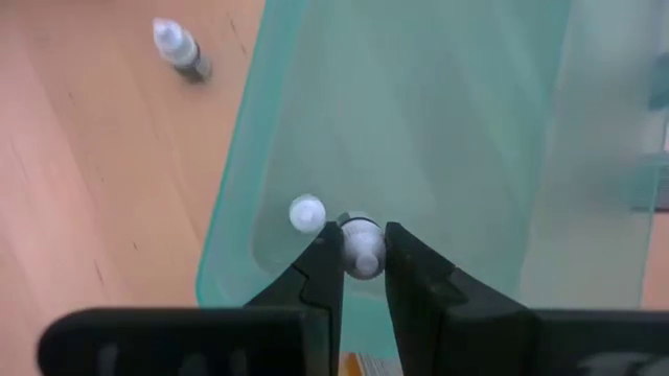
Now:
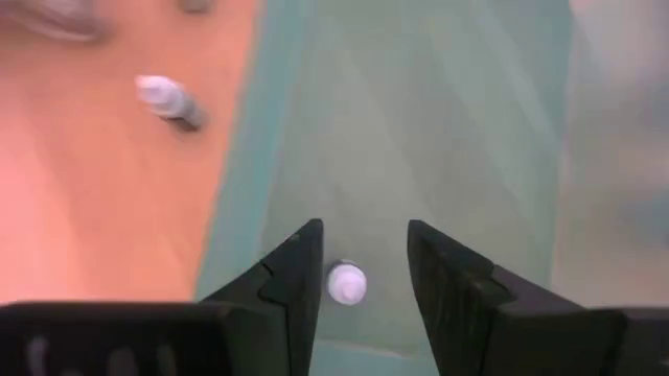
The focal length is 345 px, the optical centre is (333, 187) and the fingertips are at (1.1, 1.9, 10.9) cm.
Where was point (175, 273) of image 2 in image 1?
[183, 216]
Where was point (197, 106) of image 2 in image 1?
[202, 55]
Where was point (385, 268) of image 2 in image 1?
[384, 219]
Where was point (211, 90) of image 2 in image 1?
[217, 40]
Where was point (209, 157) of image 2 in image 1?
[215, 107]
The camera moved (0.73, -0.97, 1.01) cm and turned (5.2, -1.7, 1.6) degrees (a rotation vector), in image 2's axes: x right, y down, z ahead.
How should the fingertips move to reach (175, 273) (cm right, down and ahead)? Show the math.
In image 1: (183, 216)
Lens distortion: small
Without the rotation = (183, 216) rotated by (-5.2, 1.7, -1.6) degrees = (195, 251)
Parallax in y = 251 - 273 = -22 px
Pixels from centre = 251 - 187 = 64 px
Depth = (focal length * move down - pixels from centre * move ahead) / parallax = (345 * (-0.97) - 64 * 1.01) / (-22) = (-334.65 - 64.64) / (-22) = -399.29 / (-22) = 18.1 cm
Right of the camera = (x - centre x) * depth / focal length = (175 - 333) * 18.1 / 345 = -8.3 cm
Down from the camera = (y - centre y) * depth / focal length = (273 - 187) * 18.1 / 345 = 4.5 cm
From the fingertips = (right, down, depth) - fingertips = (-8.3, 4.5, 18.1) - (1.1, 1.9, 10.9) = (-9.4, 2.6, 7.2) cm
Between the fingers? no
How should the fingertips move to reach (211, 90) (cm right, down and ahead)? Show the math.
In image 1: (217, 40)
Lens distortion: small
Without the rotation = (217, 40) rotated by (-5.2, 1.7, -1.6) degrees = (228, 80)
Parallax in x = 228 - 211 = 17 px
Pixels from centre = 228 - 333 = -105 px
Depth = (focal length * move right - pixels from centre * move ahead) / parallax = (345 * 0.73 - (-105) * 1.01) / 17 = (251.85 - (-106.05)) / 17 = 357.9 / 17 = 21.1 cm
Right of the camera = (x - centre x) * depth / focal length = (211 - 333) * 21.1 / 345 = -7.5 cm
Down from the camera = (y - centre y) * depth / focal length = (90 - 187) * 21.1 / 345 = -5.9 cm
From the fingertips = (right, down, depth) - fingertips = (-7.5, -5.9, 21.1) - (1.1, 1.9, 10.9) = (-8.6, -7.8, 10.2) cm
Between the fingers? no
